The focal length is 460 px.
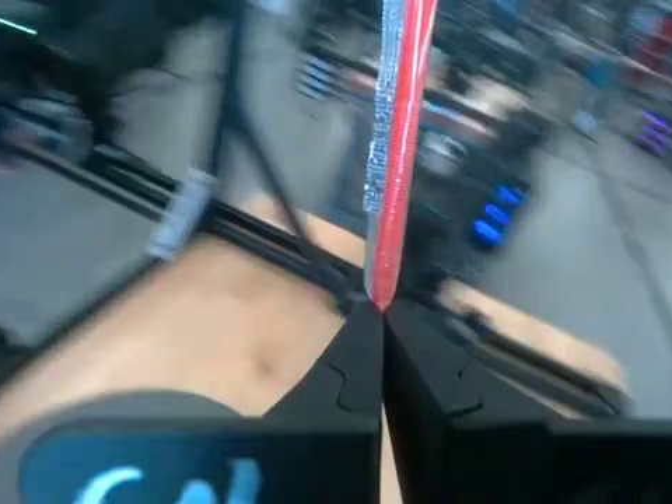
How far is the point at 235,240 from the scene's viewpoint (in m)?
0.85

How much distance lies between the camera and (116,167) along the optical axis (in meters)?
0.85

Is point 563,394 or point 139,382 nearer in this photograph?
point 139,382

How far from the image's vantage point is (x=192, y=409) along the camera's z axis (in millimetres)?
553

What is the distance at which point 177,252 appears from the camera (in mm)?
780

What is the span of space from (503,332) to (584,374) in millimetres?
156

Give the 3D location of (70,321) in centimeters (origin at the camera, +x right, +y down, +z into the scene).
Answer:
(-34.7, 9.1, 58.2)

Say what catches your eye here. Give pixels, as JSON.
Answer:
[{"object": "red-handled utensil", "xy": [392, 154]}]

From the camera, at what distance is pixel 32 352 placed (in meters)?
0.52

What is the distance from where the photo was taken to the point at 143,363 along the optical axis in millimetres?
581

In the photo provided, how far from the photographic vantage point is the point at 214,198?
0.86m

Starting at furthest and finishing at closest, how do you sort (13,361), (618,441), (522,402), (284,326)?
1. (284,326)
2. (13,361)
3. (522,402)
4. (618,441)

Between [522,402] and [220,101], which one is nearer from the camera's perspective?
[522,402]

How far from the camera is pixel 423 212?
67.3cm

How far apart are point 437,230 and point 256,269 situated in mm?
331

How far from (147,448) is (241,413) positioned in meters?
0.57

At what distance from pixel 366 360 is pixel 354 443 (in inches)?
1.65

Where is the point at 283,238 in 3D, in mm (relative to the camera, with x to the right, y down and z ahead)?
(-103, -26, 883)
